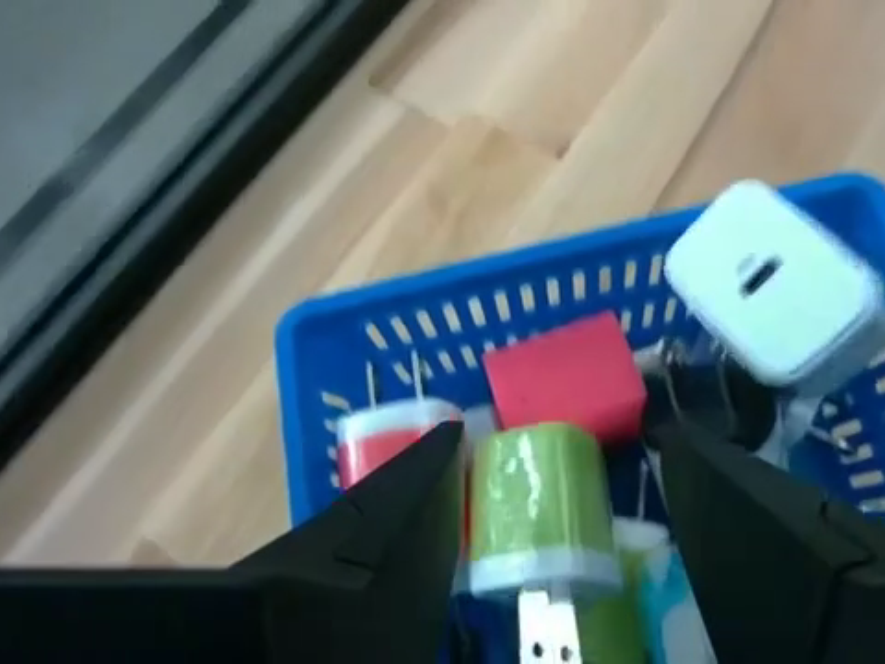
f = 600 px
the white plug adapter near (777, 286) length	4 centimeters
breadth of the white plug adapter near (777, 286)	3 centimeters
